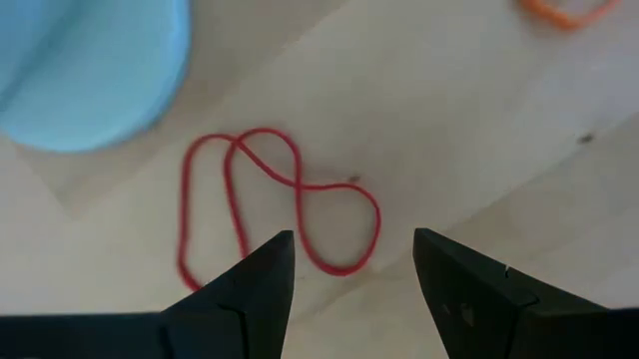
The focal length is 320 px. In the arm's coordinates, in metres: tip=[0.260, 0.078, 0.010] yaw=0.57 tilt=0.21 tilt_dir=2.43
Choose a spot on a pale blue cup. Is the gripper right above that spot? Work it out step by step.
Pale blue cup: at (90, 65)
Going straight down, the gripper lands at: (350, 220)
Gap right in the picture ~ -0.099 m
Gap up in the picture ~ 0.062 m
Picture right, in the arm's axes = (cos(yaw), sin(yaw)) = (cos(0.57), sin(0.57)) = (0.842, 0.540)
Picture up, in the arm's axes = (-sin(yaw), cos(yaw)) = (-0.540, 0.842)
Move = gap right * picture right + gap up * picture up = -0.099 * (0.842, 0.540) + 0.062 * (-0.540, 0.842) = (-0.117, -0.001) m
Goal = tip + move = (0.260, 0.078) + (-0.117, -0.001) = (0.143, 0.077) m
Length of the move = sqrt((-0.117)**2 + (-0.001)**2) = 0.117 m
Lined up (within 0.02 m)? 0.117 >= 0.02, so no
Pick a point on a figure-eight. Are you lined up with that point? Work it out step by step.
Figure-eight: at (299, 186)
Going straight down, the gripper lands at: (350, 220)
Gap right in the picture ~ -0.021 m
Gap up in the picture ~ 0.013 m
Picture right, in the arm's axes = (cos(yaw), sin(yaw)) = (cos(0.57), sin(0.57)) = (0.842, 0.540)
Picture up, in the arm's axes = (-sin(yaw), cos(yaw)) = (-0.540, 0.842)
Move = gap right * picture right + gap up * picture up = -0.021 * (0.842, 0.540) + 0.013 * (-0.540, 0.842) = (-0.025, 0.000) m
Goal = tip + move = (0.260, 0.078) + (-0.025, 0.000) = (0.235, 0.078) m
Length of the move = sqrt((-0.025)**2 + 0.000**2) = 0.025 m
Lined up (within 0.02 m)? 0.025 >= 0.02, so no
